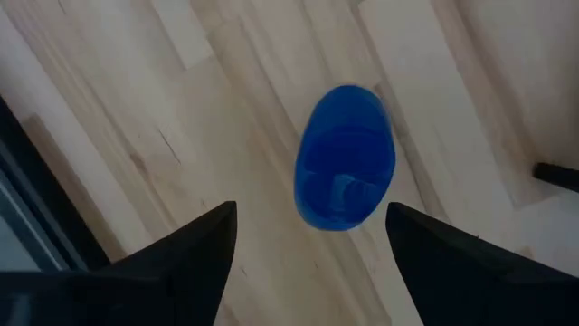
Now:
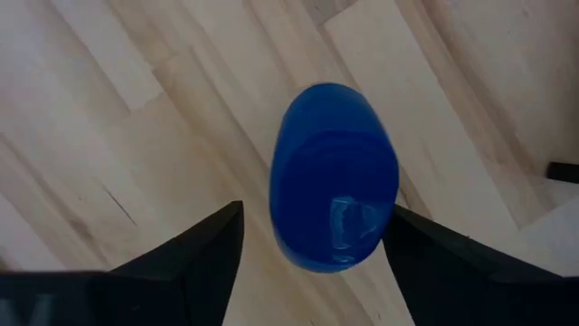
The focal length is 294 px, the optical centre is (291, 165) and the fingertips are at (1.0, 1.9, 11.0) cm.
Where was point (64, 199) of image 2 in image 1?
[127, 136]
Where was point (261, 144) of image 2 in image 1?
[294, 116]
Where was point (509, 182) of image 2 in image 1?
[510, 168]
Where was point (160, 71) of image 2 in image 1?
[213, 36]
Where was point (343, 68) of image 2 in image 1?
[373, 52]
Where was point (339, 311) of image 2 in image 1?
[339, 260]
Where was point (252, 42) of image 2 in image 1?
[294, 21]
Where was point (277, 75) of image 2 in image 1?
[313, 55]
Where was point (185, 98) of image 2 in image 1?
[232, 63]
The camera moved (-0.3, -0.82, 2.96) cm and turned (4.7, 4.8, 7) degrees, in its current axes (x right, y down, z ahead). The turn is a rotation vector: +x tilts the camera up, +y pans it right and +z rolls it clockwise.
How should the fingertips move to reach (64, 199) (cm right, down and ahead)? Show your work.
In image 1: (127, 136)
Lens distortion: small
Corrected for the turn = (127, 136) rotated by (-4.7, -4.8, -7) degrees = (92, 182)
Disparity in x = 92 − 64 = 28 px
Pixels from centre = 92 − 291 = -199 px
Depth = (focal length × move right − pixels from centre × move ahead) ÷ disparity = (294 × (-0.3) − (-199) × 2.96) ÷ 28 = (-88.2 − (-589.04)) ÷ 28 = 500.84 ÷ 28 = 17.9 cm
Right of the camera ≈ -14.0 cm
Down from the camera ≈ 2.1 cm
Offset = (right, down, depth) − fingertips = (-14.0, 2.1, 17.9) − (1.0, 1.9, 11.0) = (-15.0, 0.2, 6.9) cm
Would the fingertips close on that exact spot? no
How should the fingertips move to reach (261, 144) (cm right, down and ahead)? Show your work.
In image 1: (294, 116)
Lens distortion: small
Corrected for the turn = (294, 116) rotated by (-4.7, -4.8, -7) degrees = (265, 142)
Disparity in x = 265 − 261 = 4 px, too small to triangulate
Depth by eye ≈ 17.2 cm
Right of the camera = (x − centre x) × depth ÷ focal length = (261 − 291) × 17.2 ÷ 294 = -1.8 cm
Down from the camera = (y − centre y) × depth ÷ focal length = (144 − 165) × 17.2 ÷ 294 = -1.2 cm
Offset = (right, down, depth) − fingertips = (-1.8, -1.2, 17.2) − (1.0, 1.9, 11.0) = (-2.8, -3.1, 6.2) cm
Would the fingertips close on that exact spot? no
